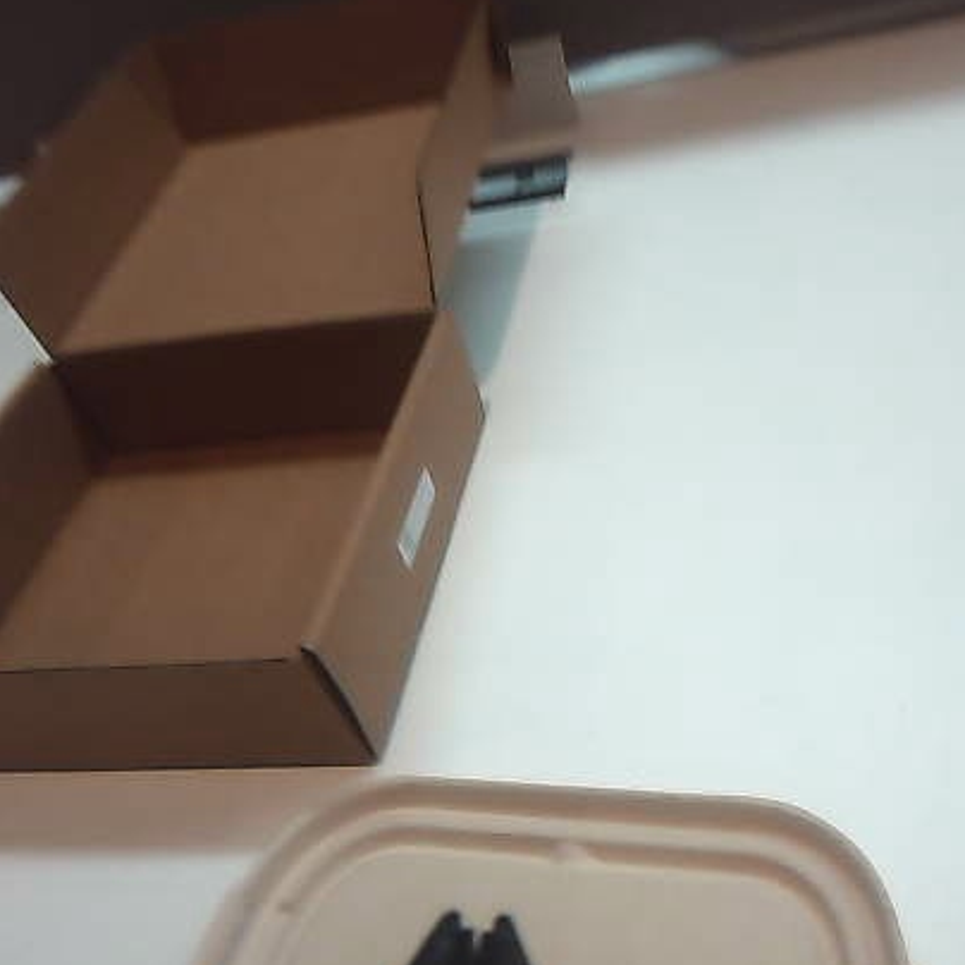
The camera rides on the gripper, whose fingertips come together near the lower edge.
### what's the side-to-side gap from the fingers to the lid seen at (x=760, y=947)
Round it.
Right: 5 cm.

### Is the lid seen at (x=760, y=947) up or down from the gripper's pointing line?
Down.

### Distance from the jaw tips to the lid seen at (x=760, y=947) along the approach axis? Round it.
13 cm.

